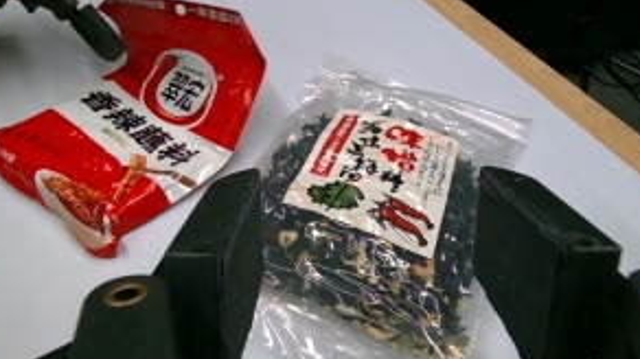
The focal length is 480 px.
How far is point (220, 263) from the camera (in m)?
0.068
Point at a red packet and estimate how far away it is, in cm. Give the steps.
Location: (106, 156)
Opposite edges: (35, 201), (240, 13)
Span in the image = √((240 − 35)² + (201 − 13)²) = 278 px
Actual span ≈ 19.4 cm
Depth = focal length × actual span ÷ span in the image = 480 × 19.4 ÷ 278 = 33.5 cm
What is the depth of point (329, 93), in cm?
40.5
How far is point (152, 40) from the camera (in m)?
0.396
